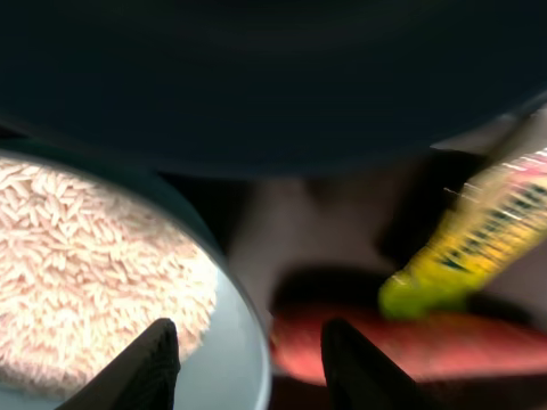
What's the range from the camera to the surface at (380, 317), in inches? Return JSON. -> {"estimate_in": 5}
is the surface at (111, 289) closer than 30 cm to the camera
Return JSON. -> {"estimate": true}
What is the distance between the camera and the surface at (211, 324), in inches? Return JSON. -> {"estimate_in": 5}
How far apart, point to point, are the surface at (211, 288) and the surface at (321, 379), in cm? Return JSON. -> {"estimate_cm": 5}
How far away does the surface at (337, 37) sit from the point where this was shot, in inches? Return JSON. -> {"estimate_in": 4}
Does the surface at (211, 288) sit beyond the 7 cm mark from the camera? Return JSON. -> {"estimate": true}
